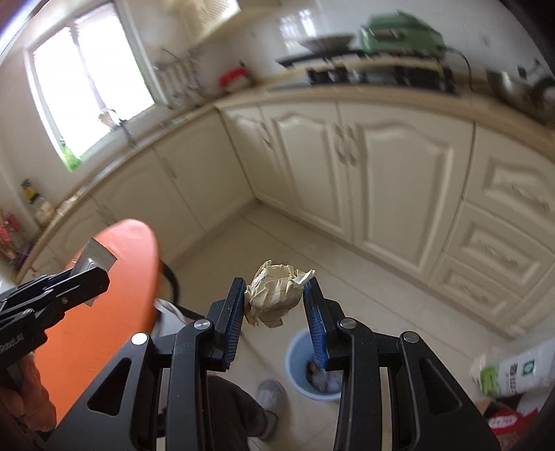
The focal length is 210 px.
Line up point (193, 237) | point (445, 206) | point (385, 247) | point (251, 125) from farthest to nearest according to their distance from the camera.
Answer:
point (193, 237) > point (251, 125) > point (385, 247) > point (445, 206)

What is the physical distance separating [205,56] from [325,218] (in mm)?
1620

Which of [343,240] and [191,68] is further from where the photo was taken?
[191,68]

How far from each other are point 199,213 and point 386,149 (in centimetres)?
111.9

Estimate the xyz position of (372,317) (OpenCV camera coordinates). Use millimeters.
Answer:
(443, 392, 812)

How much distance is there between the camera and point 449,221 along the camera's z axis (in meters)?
0.482

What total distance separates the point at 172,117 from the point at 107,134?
55.1 centimetres

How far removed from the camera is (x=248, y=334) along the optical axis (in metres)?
0.912

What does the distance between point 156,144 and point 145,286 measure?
3.139 ft

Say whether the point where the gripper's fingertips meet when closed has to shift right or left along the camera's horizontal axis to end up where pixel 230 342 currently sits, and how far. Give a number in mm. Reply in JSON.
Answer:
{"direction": "left", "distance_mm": 18}

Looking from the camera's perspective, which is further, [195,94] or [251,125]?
[195,94]

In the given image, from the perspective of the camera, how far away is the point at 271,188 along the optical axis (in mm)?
1266

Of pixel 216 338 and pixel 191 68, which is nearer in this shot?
pixel 216 338

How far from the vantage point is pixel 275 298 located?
109mm

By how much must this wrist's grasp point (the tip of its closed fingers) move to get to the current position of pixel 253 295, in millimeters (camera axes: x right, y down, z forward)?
(-12, 0, -16)

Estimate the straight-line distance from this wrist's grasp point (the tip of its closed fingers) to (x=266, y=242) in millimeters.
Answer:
1167

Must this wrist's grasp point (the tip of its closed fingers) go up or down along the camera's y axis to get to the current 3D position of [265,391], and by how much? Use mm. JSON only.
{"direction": "down", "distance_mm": 589}

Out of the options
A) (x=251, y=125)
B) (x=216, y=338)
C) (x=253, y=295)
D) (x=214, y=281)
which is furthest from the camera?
(x=214, y=281)

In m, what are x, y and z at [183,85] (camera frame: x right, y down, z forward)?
(-0.706, -1.142, 1.312)

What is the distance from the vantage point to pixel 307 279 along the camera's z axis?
0.373 feet

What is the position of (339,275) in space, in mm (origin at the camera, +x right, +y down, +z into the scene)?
(331, 233, 1005)

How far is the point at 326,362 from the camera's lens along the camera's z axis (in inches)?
2.63

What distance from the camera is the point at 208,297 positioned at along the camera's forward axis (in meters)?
1.118

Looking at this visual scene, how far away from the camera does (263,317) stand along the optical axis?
0.367 feet

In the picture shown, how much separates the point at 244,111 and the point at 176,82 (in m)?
0.915

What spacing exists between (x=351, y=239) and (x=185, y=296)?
0.983 meters

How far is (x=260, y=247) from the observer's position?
4.190 feet
